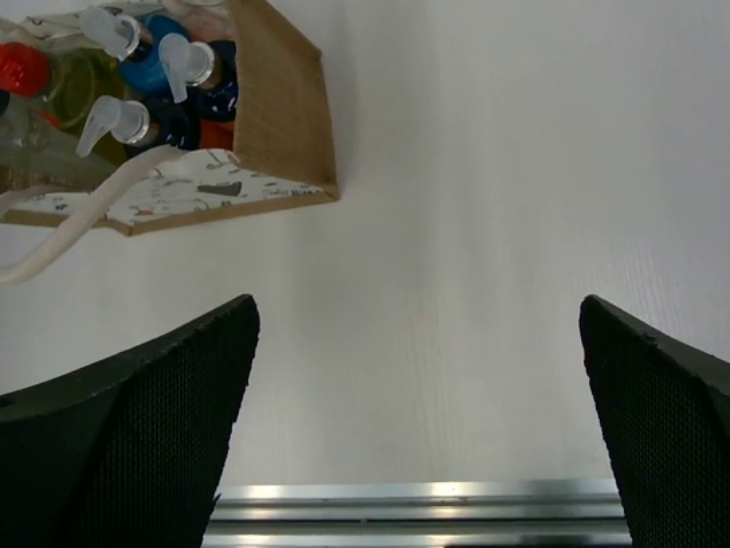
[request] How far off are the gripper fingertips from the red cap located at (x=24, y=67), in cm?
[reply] 30.4 cm.
